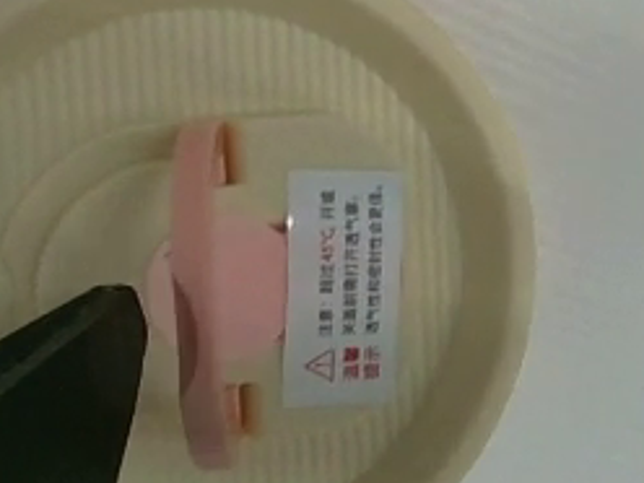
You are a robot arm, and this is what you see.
How far should the jaws open to grab the white sticker?
Approx. 19 mm.
Along its longest axis, how long is the white sticker?
Approx. 40 mm.
